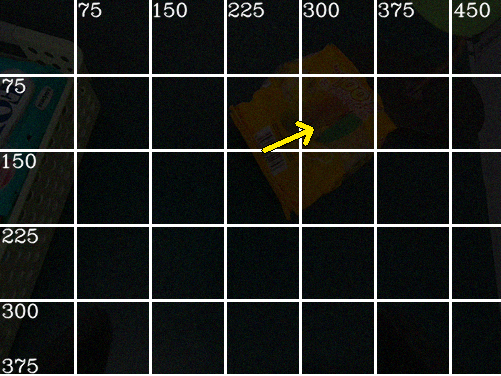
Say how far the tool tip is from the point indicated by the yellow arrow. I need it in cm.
Around 25.6 cm.
